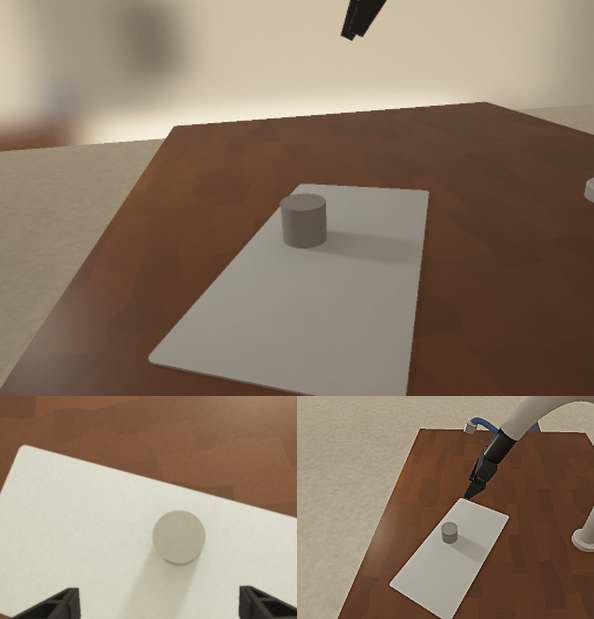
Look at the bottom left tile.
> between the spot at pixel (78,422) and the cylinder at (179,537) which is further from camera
spot at pixel (78,422)
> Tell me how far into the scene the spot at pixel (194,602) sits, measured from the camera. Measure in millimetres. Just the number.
406
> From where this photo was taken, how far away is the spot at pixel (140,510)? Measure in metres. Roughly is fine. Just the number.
0.44
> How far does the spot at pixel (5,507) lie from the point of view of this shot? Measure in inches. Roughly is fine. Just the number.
18
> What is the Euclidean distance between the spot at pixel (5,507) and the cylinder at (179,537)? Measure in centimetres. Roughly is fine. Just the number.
26
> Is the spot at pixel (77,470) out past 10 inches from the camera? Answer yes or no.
yes
